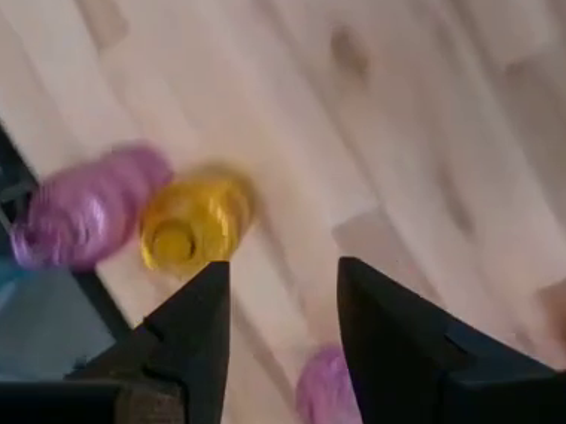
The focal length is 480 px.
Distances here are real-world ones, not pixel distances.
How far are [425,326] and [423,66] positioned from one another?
26.8cm

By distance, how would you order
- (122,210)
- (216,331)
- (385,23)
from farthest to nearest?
1. (385,23)
2. (122,210)
3. (216,331)

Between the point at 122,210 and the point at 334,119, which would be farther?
the point at 334,119

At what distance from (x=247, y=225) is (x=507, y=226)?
0.171m

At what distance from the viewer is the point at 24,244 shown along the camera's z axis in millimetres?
258

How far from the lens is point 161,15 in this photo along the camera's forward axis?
321 mm

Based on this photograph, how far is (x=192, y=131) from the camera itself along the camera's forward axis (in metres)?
0.341

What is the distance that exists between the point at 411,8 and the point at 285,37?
0.080 m

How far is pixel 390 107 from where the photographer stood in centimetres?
32.0

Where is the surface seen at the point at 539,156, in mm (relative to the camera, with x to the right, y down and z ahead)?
(161, -35, 318)

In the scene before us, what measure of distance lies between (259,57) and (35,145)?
0.621 feet

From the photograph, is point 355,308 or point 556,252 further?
point 556,252

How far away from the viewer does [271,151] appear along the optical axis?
338 mm

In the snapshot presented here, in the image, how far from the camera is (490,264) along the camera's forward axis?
34.1 centimetres

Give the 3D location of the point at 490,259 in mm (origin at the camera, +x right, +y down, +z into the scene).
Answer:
(139, 32, 340)

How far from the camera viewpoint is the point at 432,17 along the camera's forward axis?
0.302 m

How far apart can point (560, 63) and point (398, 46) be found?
0.095 meters

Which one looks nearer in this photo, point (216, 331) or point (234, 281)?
point (216, 331)

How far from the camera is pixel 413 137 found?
323 mm

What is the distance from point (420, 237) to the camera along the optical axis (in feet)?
1.121

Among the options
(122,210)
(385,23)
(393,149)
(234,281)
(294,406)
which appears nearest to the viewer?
(122,210)

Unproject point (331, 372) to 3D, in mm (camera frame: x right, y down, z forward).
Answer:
(32, 111, 340)

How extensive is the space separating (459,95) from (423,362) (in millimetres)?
278
